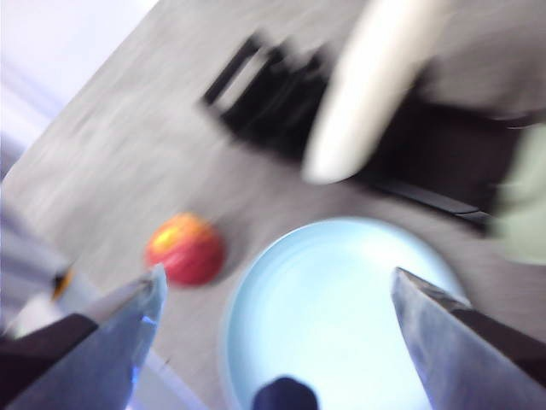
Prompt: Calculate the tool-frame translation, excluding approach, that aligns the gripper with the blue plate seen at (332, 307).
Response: Move the gripper 0.047 m right and 0.137 m down.

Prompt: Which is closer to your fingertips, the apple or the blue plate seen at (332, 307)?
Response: My pick is the blue plate.

